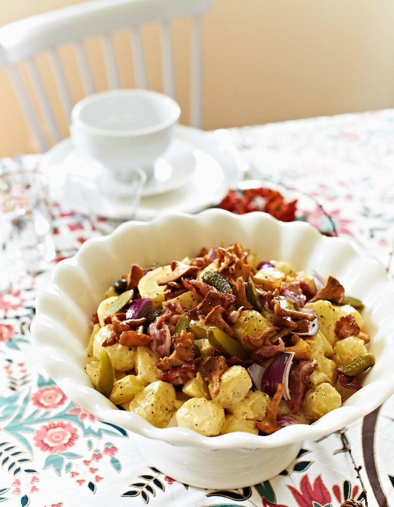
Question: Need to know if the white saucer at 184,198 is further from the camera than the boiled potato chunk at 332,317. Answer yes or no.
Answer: yes

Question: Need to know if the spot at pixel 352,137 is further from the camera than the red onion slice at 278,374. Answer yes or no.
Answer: yes

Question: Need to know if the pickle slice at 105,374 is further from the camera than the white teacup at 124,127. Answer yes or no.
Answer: no

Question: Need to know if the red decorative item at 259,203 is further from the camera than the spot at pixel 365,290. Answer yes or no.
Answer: yes

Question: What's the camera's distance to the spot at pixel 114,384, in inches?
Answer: 20.8 in

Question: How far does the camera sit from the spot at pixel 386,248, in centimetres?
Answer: 70.4 cm

